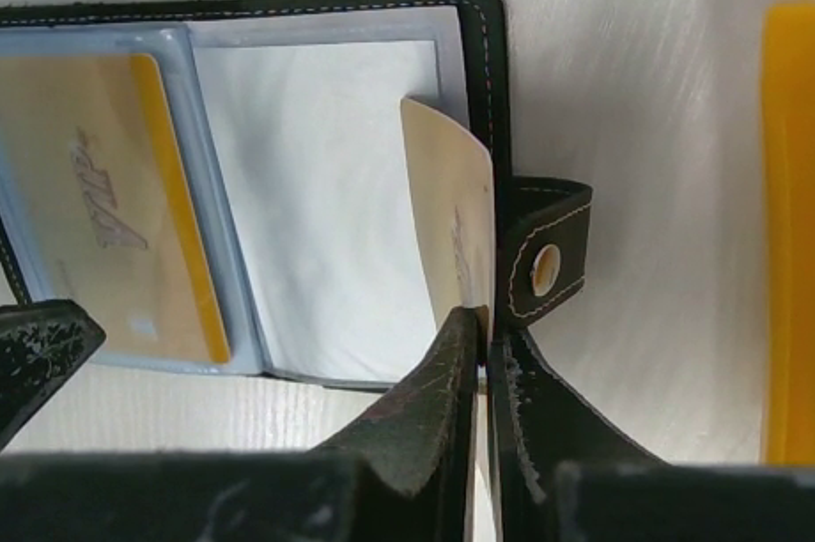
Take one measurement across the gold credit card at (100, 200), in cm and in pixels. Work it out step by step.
Physical size ≈ 8.3 cm
Endpoints: (64, 56), (140, 353)
Size in the image = sqrt((140 - 64)^2 + (353 - 56)^2) = 307 px
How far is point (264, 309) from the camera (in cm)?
18.1
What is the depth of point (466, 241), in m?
0.15
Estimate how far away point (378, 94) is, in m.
0.16
